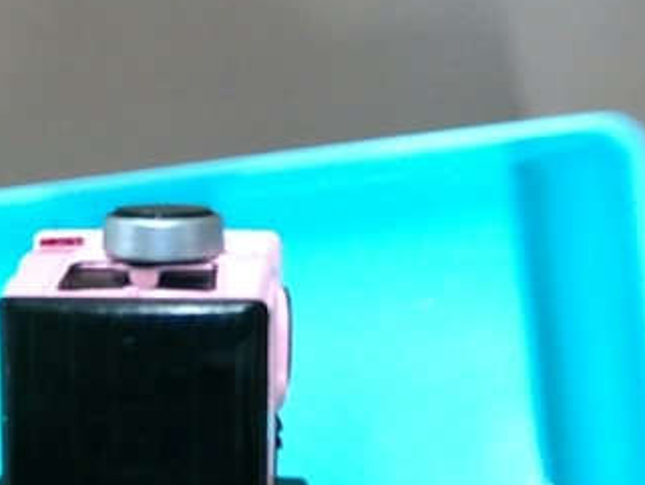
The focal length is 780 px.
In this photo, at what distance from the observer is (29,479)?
11.9cm

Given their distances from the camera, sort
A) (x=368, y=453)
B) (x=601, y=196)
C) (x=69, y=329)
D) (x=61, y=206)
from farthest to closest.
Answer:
(x=368, y=453) > (x=61, y=206) > (x=601, y=196) > (x=69, y=329)

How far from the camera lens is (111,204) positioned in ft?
0.935

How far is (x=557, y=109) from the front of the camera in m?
0.327

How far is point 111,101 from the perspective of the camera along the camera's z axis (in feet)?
1.115

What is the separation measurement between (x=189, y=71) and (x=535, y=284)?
170mm

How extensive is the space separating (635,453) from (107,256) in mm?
190

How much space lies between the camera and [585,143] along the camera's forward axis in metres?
0.252

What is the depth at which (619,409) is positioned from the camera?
0.264 m

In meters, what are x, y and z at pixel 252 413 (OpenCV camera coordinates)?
(-0.011, 0.027, 0.121)

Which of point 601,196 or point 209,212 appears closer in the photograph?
point 209,212

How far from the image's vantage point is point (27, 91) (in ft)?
1.122

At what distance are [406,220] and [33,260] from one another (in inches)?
8.70

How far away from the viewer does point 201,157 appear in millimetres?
339

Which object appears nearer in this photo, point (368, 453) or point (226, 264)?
point (226, 264)

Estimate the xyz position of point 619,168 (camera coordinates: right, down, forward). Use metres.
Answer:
(0.084, -0.021, 0.237)

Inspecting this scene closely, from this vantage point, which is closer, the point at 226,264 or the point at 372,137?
the point at 226,264

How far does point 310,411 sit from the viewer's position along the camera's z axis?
0.346 meters

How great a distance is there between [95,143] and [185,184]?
96 mm

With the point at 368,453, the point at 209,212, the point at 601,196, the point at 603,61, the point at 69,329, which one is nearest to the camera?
the point at 69,329

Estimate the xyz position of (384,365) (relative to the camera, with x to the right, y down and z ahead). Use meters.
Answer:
(0.025, 0.053, 0.342)

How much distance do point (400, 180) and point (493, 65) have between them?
0.195ft

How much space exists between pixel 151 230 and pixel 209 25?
225 millimetres
